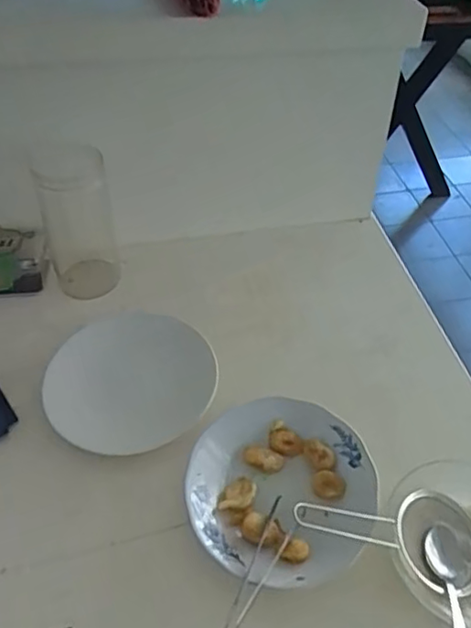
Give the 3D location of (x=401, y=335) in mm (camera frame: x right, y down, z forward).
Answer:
(231, 27, 801)

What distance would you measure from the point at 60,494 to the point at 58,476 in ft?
0.07

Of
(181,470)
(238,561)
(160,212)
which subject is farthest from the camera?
(160,212)

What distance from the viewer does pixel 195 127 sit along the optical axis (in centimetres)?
80.4

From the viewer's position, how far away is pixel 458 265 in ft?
6.50

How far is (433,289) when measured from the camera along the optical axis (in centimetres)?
189.2

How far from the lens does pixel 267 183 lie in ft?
2.97

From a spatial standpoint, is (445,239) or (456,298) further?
(445,239)

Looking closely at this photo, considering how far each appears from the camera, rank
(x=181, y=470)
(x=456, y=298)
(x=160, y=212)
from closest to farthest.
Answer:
(x=181, y=470) < (x=160, y=212) < (x=456, y=298)

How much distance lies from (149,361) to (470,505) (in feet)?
1.30

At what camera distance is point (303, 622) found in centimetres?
56.3

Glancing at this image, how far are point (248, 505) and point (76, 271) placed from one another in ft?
1.40

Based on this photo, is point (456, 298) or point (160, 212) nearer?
point (160, 212)

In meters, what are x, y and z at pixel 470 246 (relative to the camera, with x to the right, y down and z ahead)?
(0.880, -0.254, 2.092)

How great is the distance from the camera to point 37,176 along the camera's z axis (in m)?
0.71

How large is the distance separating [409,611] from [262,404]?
0.24 metres

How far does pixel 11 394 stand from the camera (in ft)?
2.38

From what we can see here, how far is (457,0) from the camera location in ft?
5.31

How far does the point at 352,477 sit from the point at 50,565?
0.31 meters

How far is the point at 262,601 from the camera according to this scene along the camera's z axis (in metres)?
0.58

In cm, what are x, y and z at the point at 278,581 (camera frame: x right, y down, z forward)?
(4.1, 24.0, 56.2)

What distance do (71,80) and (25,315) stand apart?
327mm

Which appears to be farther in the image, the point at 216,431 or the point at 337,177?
the point at 337,177
